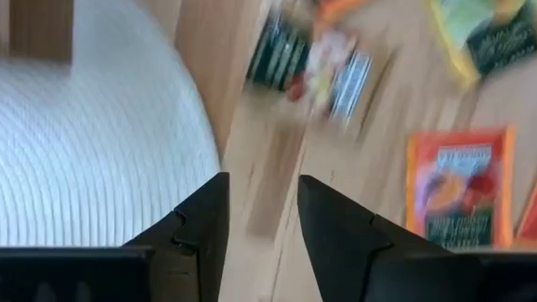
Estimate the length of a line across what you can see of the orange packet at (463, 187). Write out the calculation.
Physical size ≈ 6.6 cm
Endpoints: (407, 187), (510, 188)
Size in the image = sqrt((510 - 407)^2 + (188 - 187)^2) = 103 px
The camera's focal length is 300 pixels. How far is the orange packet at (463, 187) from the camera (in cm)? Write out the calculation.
Depth = focal length * physical size / size in the image = 300 * 6.6 / 103 = 19.2 cm
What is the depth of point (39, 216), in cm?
18.3
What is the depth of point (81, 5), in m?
0.17
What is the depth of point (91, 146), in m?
0.18
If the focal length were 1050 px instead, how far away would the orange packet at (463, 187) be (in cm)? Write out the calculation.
Depth = focal length * physical size / size in the image = 1050 * 6.6 / 103 = 67.3 cm
